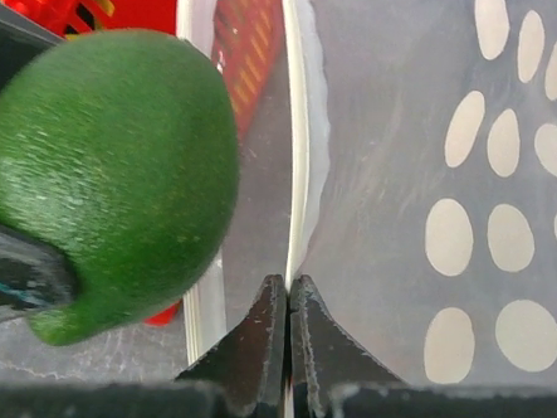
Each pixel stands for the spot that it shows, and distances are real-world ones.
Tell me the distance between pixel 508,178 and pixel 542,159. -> 2.9 cm
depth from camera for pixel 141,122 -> 12.7 cm
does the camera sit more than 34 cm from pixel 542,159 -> Nope
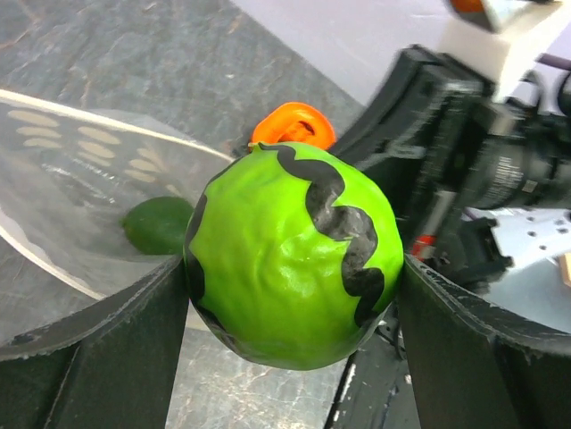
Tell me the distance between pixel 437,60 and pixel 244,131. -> 37.6 cm
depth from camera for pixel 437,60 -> 18.5 cm
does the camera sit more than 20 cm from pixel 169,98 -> Yep
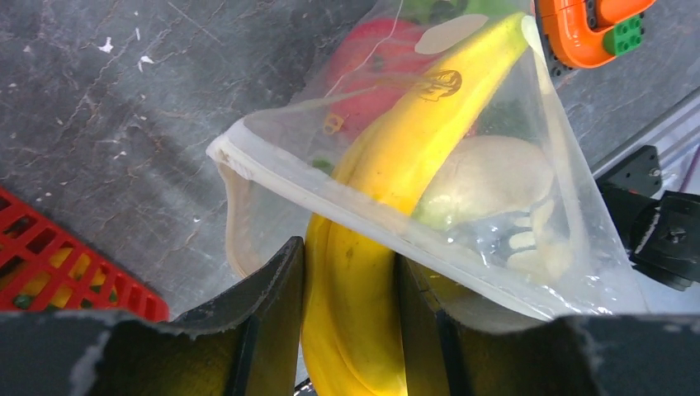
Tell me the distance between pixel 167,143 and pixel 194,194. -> 4.6 cm
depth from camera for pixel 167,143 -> 27.8 cm
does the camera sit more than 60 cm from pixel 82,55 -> Nope
